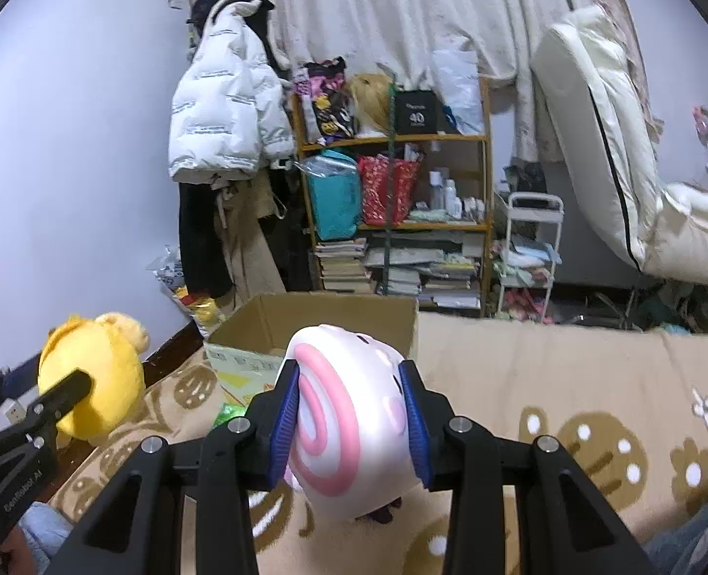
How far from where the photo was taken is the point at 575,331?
0.44 meters

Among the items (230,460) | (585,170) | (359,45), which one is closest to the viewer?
(230,460)

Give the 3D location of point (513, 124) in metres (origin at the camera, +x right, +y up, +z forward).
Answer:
(0.676, 0.689, 0.997)

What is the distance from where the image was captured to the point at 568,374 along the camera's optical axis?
0.36 m

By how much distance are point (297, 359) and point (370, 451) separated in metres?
0.04

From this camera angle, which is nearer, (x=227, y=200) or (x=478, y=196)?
(x=227, y=200)

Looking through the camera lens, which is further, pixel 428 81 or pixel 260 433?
pixel 428 81

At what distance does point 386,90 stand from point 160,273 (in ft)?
3.59

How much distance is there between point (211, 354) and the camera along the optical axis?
1.085 feet

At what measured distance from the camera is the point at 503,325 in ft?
1.64

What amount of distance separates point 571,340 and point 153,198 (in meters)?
1.43

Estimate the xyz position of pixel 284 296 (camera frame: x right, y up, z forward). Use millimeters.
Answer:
(-104, -14, 440)

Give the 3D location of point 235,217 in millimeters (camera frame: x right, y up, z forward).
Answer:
(-446, 266, 1045)

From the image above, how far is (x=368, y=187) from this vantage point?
3.411 ft

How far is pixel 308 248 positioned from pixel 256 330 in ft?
2.76

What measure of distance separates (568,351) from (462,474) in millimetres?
485

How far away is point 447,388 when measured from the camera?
383 millimetres

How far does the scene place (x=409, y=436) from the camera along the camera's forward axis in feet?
0.29

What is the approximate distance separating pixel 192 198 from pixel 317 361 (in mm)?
1069

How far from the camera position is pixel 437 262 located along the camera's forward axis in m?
1.12

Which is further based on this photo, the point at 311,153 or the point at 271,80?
the point at 311,153

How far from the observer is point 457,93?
32.43 inches

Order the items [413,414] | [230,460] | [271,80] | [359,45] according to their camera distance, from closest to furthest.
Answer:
[230,460], [413,414], [271,80], [359,45]
